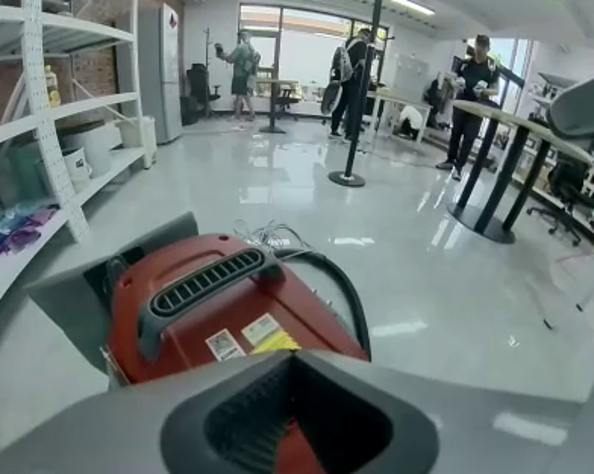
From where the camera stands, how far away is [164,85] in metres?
1.853

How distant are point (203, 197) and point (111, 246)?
55.8 cm

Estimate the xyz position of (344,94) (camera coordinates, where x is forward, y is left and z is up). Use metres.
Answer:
(2.584, -0.593, 1.781)

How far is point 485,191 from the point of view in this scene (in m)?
2.065

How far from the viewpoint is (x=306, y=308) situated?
209 mm

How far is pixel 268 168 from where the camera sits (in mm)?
1709

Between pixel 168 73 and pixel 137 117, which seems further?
pixel 168 73

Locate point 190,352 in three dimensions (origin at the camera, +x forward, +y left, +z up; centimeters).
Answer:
(15.3, 8.1, -8.7)

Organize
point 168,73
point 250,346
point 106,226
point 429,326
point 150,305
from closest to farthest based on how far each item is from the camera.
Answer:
1. point 150,305
2. point 250,346
3. point 429,326
4. point 106,226
5. point 168,73

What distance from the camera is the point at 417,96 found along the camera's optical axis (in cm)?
458.6

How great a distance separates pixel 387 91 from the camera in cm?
276.0

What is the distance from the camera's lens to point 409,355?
57.1cm

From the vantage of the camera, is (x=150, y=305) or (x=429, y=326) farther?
(x=429, y=326)

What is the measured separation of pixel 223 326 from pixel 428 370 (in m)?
0.631

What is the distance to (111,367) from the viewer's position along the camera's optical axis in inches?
5.60

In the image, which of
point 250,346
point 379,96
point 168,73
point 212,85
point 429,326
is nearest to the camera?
point 250,346

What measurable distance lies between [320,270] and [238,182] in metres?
0.910

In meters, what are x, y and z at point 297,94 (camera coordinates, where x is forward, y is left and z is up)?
(4.617, -0.020, 3.148)

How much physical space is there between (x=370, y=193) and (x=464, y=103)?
0.805 m

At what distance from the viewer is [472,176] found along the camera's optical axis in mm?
1410

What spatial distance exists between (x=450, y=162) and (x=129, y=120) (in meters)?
3.372

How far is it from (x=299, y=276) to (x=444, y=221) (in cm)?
107.8
